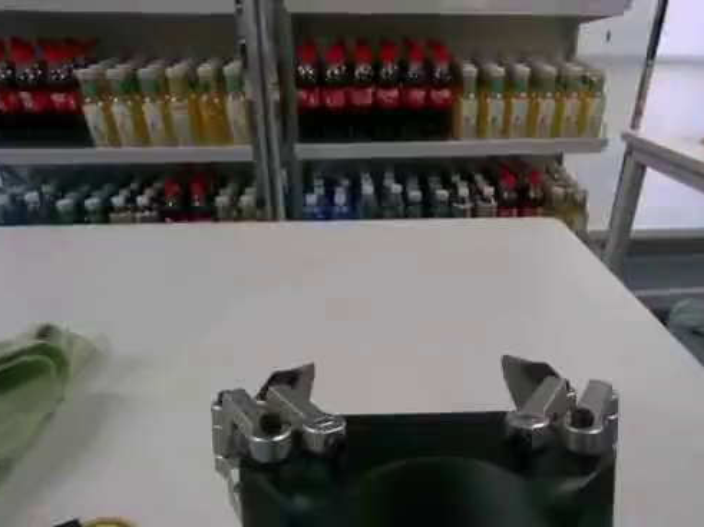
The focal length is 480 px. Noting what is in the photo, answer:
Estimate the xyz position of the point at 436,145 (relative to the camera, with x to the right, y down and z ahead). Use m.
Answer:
(0.236, -0.326, 1.300)

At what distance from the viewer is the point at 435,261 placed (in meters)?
0.544

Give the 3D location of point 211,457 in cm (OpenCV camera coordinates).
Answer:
(-8.9, 12.4, 31.0)

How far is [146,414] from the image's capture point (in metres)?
0.348

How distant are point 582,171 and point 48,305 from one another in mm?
1830

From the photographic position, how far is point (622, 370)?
361 mm

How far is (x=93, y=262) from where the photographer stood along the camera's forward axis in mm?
569

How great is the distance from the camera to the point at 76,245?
2.018 feet

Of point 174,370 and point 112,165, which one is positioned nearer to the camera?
point 174,370

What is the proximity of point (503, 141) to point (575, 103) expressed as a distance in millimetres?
224

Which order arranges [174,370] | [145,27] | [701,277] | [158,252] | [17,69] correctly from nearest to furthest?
[174,370] < [158,252] < [17,69] < [145,27] < [701,277]

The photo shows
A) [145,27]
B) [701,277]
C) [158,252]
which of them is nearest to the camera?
[158,252]

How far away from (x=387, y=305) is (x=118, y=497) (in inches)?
10.40

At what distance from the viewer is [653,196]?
2.082m

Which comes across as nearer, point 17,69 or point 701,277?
point 17,69

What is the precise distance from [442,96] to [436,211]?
0.319 meters

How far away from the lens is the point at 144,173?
1589 mm

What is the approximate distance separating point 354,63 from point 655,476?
4.002 feet

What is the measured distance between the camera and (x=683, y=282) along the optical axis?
76.49 inches

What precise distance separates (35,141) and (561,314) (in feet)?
4.645

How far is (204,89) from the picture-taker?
130.2 cm

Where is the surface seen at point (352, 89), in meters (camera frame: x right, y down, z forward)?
(0.003, -0.466, 1.285)
